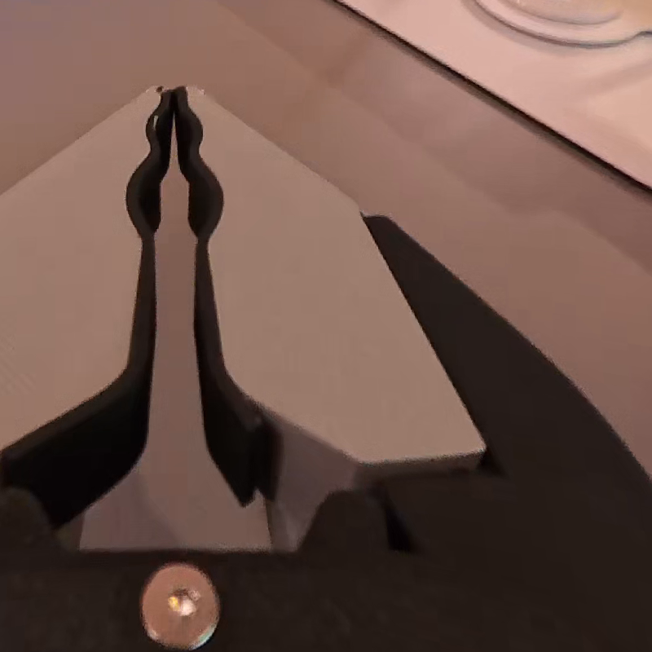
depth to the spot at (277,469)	7.6 centimeters.
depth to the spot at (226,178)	10.0 centimeters.
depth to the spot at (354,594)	5.9 centimeters.
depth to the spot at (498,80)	28.4 centimeters.
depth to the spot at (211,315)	8.1 centimeters.
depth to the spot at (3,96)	23.2 centimeters.
